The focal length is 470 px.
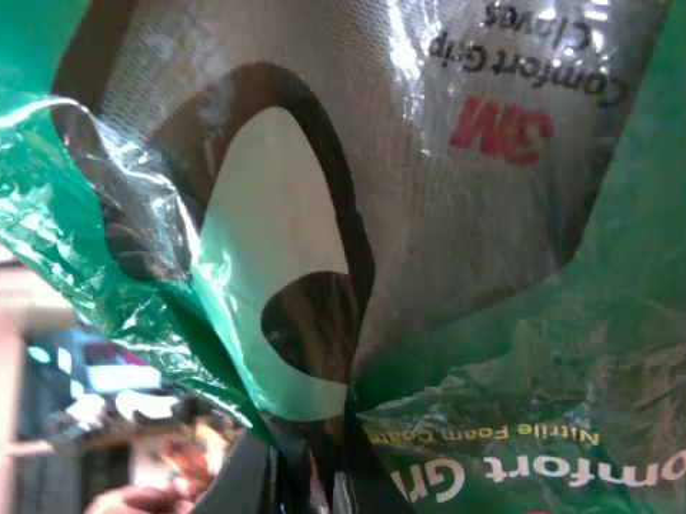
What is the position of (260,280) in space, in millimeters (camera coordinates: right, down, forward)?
(-11, 3, 63)

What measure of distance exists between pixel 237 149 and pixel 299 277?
0.019 metres

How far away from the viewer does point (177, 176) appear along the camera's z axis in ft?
0.205

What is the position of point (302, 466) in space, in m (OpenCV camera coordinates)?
(-0.007, 0.034, 0.074)

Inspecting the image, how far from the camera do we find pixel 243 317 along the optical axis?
6.3cm

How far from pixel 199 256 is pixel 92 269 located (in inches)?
0.91

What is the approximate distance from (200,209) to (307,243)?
1.6cm

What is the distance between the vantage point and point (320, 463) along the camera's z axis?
0.244 ft

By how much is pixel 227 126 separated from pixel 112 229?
0.027 meters

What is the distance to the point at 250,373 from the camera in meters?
0.066

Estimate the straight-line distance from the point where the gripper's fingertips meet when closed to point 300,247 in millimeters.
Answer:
47

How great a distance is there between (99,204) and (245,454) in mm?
45

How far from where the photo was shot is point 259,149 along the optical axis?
0.202 ft

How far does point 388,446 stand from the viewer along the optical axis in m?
0.085

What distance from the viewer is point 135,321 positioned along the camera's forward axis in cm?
7.2

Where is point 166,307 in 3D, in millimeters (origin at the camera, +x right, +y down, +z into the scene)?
(-28, 8, 72)

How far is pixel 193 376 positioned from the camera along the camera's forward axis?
73 millimetres

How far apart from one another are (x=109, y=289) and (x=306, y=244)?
0.035 m

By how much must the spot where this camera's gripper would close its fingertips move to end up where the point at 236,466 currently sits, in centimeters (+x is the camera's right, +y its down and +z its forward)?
(-0.7, -0.4, -2.9)

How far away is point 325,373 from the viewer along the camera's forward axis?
69 millimetres
